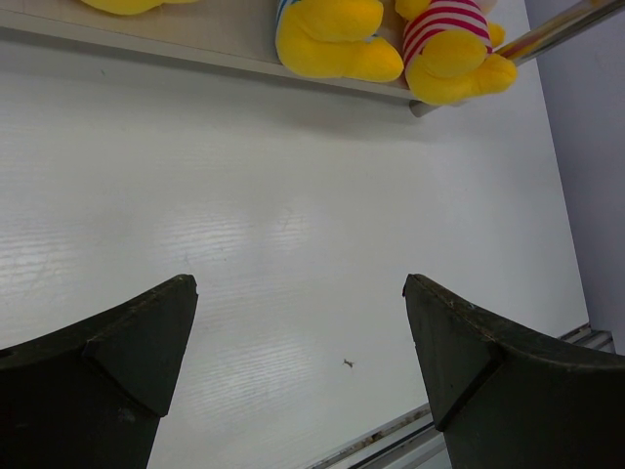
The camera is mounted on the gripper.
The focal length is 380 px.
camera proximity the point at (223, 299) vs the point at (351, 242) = The point at (223, 299).
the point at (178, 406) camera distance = 28.3 centimeters.
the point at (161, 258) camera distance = 29.1 centimeters.
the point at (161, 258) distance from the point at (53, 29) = 15.8 centimeters.
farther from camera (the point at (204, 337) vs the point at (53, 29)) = The point at (204, 337).
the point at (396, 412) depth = 39.7 centimeters.
